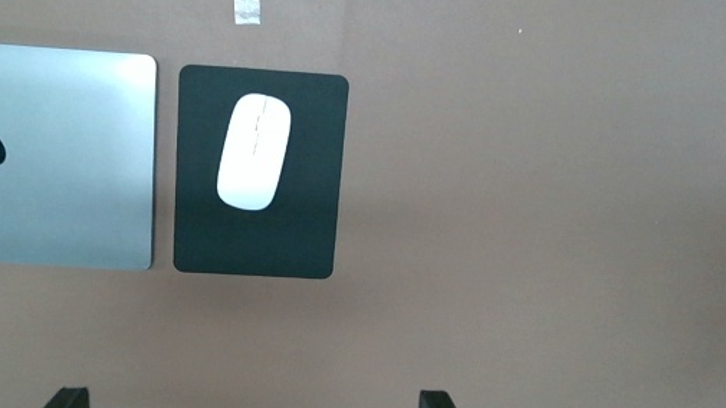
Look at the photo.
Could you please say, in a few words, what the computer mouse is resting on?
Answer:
A dark mouse pad
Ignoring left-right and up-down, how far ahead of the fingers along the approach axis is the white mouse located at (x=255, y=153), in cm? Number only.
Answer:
37.1
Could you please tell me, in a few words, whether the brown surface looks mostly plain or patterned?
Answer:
Mostly plain
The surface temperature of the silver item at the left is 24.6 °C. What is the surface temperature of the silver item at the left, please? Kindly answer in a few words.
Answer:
24.6 °C
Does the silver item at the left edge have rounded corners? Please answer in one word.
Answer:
Yes
